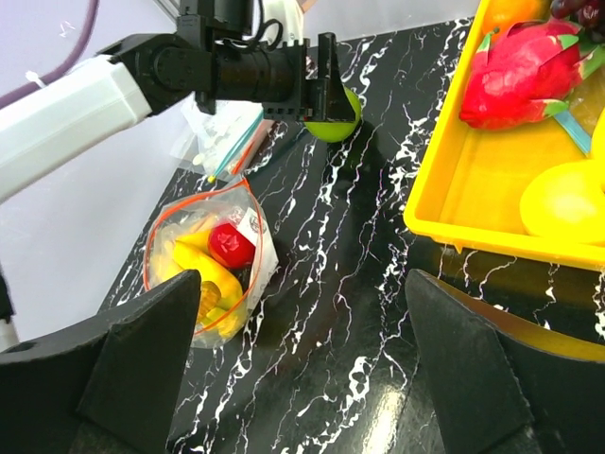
The surface at (x=455, y=131) and the surface at (x=27, y=303): which is further from the camera? Use a full sentence. Seen from the camera, of the surface at (x=455, y=131) and the surface at (x=27, y=303) the further one is the surface at (x=27, y=303).
The surface at (x=87, y=192) is further than the surface at (x=225, y=45) by how much? Round it. Use a full sentence. Seen from the camera, the surface at (x=87, y=192) lies further off than the surface at (x=225, y=45) by about 32 centimetres.
What's the 3D distance the surface at (x=87, y=192) to the surface at (x=27, y=303)? Round it. Use a full sentence. The segment joining the surface at (x=87, y=192) and the surface at (x=27, y=303) has a length of 22 centimetres.
